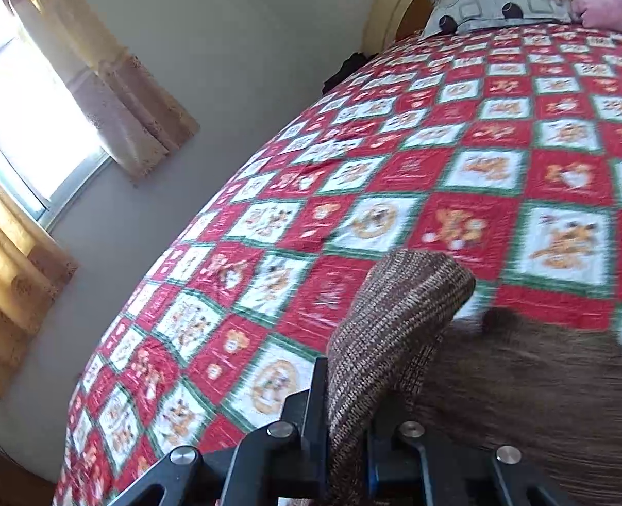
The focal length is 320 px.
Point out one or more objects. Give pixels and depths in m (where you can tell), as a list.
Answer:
- patterned pillow [492, 2]
- brown garment [400, 322]
- curtained window [18, 100]
- quilt [492, 162]: 0.298 m

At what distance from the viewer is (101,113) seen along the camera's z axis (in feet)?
3.403

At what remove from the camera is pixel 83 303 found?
3.708ft

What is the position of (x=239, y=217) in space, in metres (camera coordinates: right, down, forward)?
(-0.128, -0.065, 0.556)

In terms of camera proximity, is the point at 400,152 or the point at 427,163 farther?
the point at 400,152

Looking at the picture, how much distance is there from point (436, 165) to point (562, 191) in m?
0.153

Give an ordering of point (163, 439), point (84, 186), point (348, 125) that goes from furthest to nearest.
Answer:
point (84, 186), point (348, 125), point (163, 439)

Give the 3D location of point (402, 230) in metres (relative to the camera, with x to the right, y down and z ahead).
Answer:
(0.088, -0.022, 0.298)

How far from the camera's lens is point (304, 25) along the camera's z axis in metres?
1.570

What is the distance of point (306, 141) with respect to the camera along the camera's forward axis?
680 millimetres

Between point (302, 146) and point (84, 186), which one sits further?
point (84, 186)

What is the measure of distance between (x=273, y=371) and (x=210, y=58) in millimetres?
1695

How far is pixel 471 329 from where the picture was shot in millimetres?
180

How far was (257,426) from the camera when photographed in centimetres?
23.6

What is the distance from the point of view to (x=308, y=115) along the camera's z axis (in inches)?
33.42

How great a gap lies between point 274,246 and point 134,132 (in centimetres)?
114.8

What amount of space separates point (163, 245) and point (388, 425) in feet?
4.911

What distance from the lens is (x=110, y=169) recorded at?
119.8 centimetres
